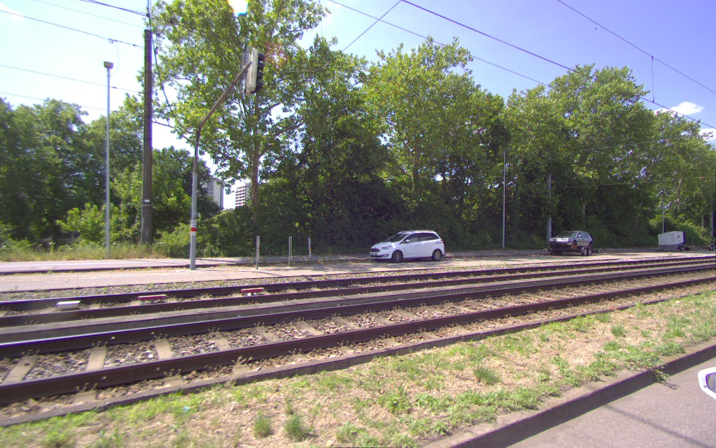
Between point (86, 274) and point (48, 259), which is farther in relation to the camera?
point (48, 259)

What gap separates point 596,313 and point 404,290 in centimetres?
360

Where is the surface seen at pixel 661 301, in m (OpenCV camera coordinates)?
(5.82, 1.39, 7.10)

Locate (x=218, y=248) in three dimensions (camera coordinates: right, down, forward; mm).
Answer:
(-7524, 1097, 19423)

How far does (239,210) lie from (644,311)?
20.0 meters

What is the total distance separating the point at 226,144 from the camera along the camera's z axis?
18.6 meters

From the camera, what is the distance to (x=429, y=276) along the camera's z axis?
453 inches

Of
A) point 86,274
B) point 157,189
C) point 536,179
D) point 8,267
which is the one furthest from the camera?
point 536,179

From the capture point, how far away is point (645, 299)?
7.18 m

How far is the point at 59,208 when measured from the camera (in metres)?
58.8

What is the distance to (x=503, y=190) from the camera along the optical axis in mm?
38371

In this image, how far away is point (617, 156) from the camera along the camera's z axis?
152ft

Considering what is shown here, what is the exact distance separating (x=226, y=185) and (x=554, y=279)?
1682 cm

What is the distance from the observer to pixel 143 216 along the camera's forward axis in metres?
18.7

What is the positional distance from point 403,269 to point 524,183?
27400 millimetres

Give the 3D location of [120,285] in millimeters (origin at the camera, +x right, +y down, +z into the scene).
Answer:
(-5476, 1283, 8379)

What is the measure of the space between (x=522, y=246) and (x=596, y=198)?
725 inches

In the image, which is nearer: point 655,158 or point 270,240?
point 270,240

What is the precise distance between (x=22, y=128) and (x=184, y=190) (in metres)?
51.8

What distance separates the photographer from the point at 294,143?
23969mm

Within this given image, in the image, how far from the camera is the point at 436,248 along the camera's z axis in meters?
20.7

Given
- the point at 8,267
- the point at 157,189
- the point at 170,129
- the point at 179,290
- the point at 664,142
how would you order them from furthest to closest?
the point at 664,142 > the point at 157,189 > the point at 170,129 > the point at 8,267 > the point at 179,290

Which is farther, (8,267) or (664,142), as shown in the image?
(664,142)
